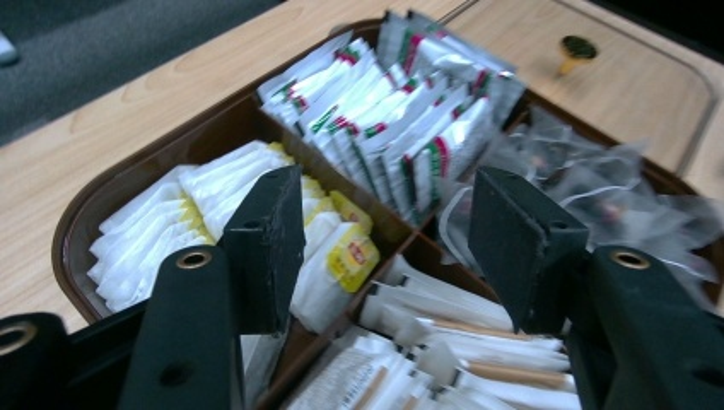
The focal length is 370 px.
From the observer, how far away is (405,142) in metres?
0.202

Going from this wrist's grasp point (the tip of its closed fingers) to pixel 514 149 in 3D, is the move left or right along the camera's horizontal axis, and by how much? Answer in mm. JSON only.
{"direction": "right", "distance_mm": 84}

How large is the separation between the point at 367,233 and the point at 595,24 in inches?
14.41

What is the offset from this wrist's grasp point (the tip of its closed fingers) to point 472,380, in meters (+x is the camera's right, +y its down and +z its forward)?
(0.041, 0.077, 0.045)

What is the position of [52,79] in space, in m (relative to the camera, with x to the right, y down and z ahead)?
(-1.023, -0.416, 1.213)

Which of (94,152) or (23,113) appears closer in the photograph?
(94,152)

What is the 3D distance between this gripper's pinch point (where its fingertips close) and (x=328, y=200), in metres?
0.115

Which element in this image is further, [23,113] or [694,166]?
[23,113]

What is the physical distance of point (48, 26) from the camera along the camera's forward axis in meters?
1.333

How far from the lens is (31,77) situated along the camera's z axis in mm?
1204

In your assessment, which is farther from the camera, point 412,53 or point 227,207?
point 412,53

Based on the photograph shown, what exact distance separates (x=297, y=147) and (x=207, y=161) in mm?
54

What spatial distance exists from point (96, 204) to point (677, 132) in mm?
428

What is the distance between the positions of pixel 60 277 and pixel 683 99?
1.564 feet

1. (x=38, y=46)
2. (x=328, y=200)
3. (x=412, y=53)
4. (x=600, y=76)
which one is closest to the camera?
(x=328, y=200)

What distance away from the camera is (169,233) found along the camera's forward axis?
189 millimetres

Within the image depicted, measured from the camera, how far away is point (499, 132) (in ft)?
0.714

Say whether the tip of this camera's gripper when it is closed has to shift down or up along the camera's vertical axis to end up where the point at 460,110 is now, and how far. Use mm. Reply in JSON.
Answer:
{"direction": "up", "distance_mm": 52}

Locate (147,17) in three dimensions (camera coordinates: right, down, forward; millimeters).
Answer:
(-825, -721, 1414)

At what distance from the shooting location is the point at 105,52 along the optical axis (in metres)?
1.306

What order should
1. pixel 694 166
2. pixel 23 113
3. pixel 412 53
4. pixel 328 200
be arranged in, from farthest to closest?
pixel 23 113
pixel 694 166
pixel 412 53
pixel 328 200

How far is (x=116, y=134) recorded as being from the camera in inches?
10.58

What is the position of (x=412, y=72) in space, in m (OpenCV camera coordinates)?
(0.033, -0.088, 0.245)

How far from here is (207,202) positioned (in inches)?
7.83

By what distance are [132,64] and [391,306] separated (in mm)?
1490

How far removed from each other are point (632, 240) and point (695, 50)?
0.340 meters

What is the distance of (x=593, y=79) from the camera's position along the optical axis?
34.2 cm
